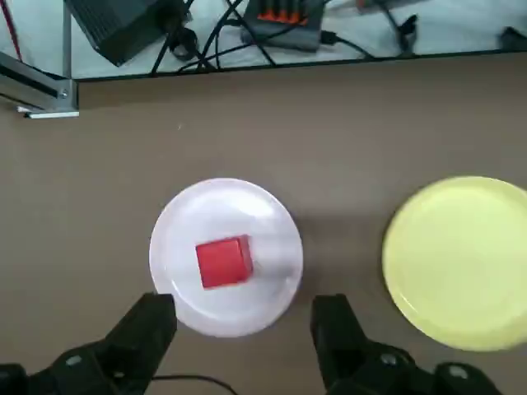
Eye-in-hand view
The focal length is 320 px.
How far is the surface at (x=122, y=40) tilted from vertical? 1 deg
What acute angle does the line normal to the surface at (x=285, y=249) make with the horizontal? 74 deg
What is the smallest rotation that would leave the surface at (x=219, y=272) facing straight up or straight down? 2 deg
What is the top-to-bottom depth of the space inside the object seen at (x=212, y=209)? 1.4 cm
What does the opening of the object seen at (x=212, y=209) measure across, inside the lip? 17.0 cm
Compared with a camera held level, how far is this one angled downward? 83 deg
